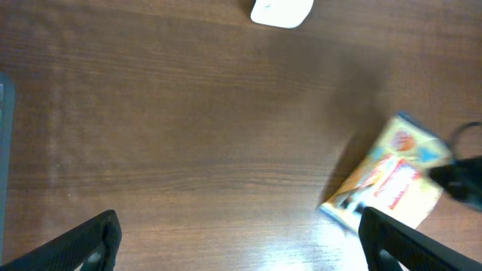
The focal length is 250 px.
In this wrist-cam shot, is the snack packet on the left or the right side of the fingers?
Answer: right
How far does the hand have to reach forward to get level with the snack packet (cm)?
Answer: 26.8 cm
